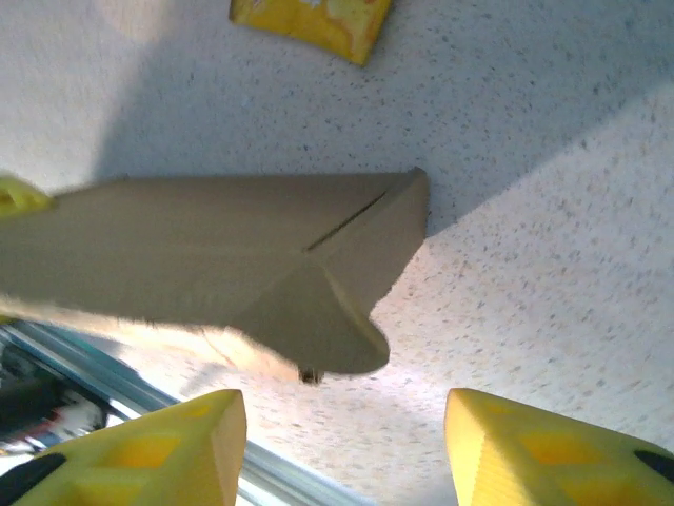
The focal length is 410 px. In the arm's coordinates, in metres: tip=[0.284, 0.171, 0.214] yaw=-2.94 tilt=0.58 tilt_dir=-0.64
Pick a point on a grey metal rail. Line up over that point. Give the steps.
Grey metal rail: at (270, 480)
Going straight down, the gripper lands at: (466, 296)
Error right in the image ≈ -0.167 m
Error up in the image ≈ -0.170 m
Image right, in the arm's axes = (cos(yaw), sin(yaw)) = (cos(-2.94), sin(-2.94)) = (-0.980, -0.200)
Image up, in the arm's axes = (-sin(yaw), cos(yaw)) = (0.200, -0.980)
Move = error right × image right + error up × image up = -0.167 × (-0.980, -0.200) + (-0.170) × (0.200, -0.980) = (0.130, 0.200) m
New position = tip + move = (0.284, 0.171) + (0.130, 0.200) = (0.414, 0.371) m
Distance to move = √(0.130² + 0.200²) = 0.239 m
Lined up already (within 0.02 m)? 0.239 ≥ 0.02, so no
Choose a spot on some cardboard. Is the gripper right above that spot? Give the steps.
Cardboard: at (260, 273)
Going straight down, the gripper lands at: (466, 296)
Error right in the image ≈ -0.039 m
Error up in the image ≈ 0.028 m
Image right, in the arm's axes = (cos(yaw), sin(yaw)) = (cos(-2.94), sin(-2.94)) = (-0.980, -0.200)
Image up, in the arm's axes = (-sin(yaw), cos(yaw)) = (0.200, -0.980)
Move = error right × image right + error up × image up = -0.039 × (-0.980, -0.200) + 0.028 × (0.200, -0.980) = (0.044, -0.020) m
New position = tip + move = (0.284, 0.171) + (0.044, -0.020) = (0.328, 0.151) m
Distance to move = √(0.044² + (-0.020)²) = 0.048 m
Lined up (within 0.02 m)? 0.048 ≥ 0.02, so no
